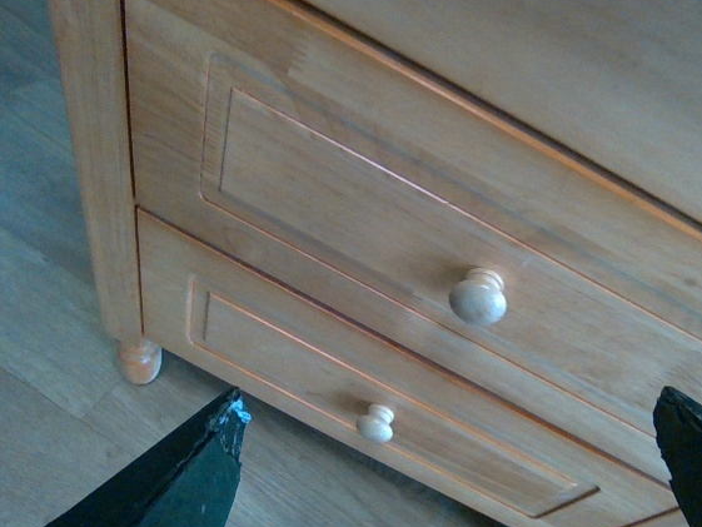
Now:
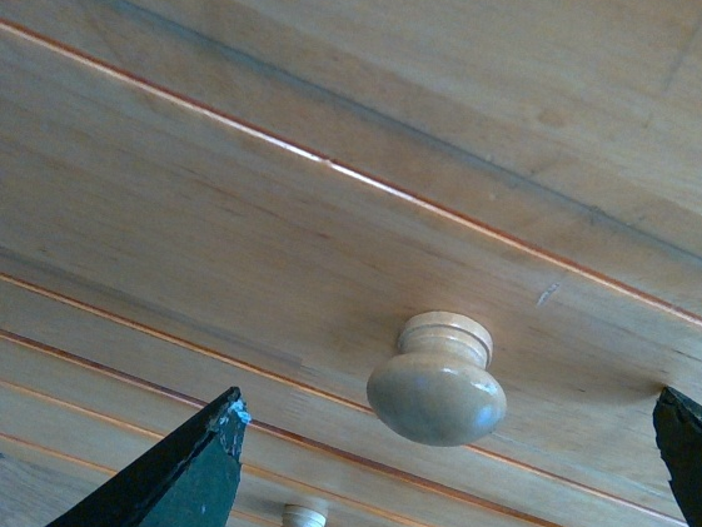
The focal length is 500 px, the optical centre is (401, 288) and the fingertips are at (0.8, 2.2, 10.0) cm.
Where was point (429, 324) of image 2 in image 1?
[477, 272]
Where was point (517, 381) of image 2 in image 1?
[514, 306]
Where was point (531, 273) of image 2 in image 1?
[520, 252]
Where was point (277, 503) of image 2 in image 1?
[365, 402]
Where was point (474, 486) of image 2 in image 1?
[489, 381]
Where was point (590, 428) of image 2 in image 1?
[547, 337]
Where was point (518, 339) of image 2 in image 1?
[514, 283]
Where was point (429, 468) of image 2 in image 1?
[466, 367]
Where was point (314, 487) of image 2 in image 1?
[392, 388]
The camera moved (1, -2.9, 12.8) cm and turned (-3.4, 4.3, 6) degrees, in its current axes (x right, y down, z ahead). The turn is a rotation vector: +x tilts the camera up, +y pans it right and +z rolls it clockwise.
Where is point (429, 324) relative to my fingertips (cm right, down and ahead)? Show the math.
Same point in image 1: (477, 272)
Lens distortion: small
With the camera's turn undone = (477, 272) rotated by (3.4, -4.3, -6) degrees = (436, 237)
Shift in y = 237 - 324 = -87 px
Pixels from centre = 237 - 288 = -51 px
Depth = (focal length · move down - pixels from centre · move ahead) / shift = (500 · (-2.9) - (-51) · 12.8) / (-87) = (-1450 - (-652.8)) / (-87) = -797.2 / (-87) = 9.2 cm
Right of the camera = (x - centre x) · depth / focal length = (429 - 401) · 9.2 / 500 = 0.5 cm
Down from the camera = (y - centre y) · depth / focal length = (324 - 288) · 9.2 / 500 = 0.7 cm
From the fingertips = (right, down, depth) - fingertips = (0.5, 0.7, 9.2) - (0.8, 2.2, 10.0) = (-0.3, -1.5, -0.8) cm
Would closing now pinch that exact spot? maybe
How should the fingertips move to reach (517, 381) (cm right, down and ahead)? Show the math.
Same point in image 1: (514, 306)
Lens distortion: small
With the camera's turn undone = (514, 306) rotated by (3.4, -4.3, -6) degrees = (475, 267)
Shift in y = 267 - 381 = -114 px
Pixels from centre = 267 - 288 = -21 px
Depth = (focal length · move down - pixels from centre · move ahead) / shift = (500 · (-2.9) - (-21) · 12.8) / (-114) = (-1450 - (-268.8)) / (-114) = -1181.2 / (-114) = 10.4 cm
Right of the camera = (x - centre x) · depth / focal length = (517 - 401) · 10.4 / 500 = 2.4 cm
Down from the camera = (y - centre y) · depth / focal length = (381 - 288) · 10.4 / 500 = 1.9 cm
From the fingertips = (right, down, depth) - fingertips = (2.4, 1.9, 10.4) - (0.8, 2.2, 10.0) = (1.6, -0.3, 0.4) cm
Would closing now pinch that exact spot? yes
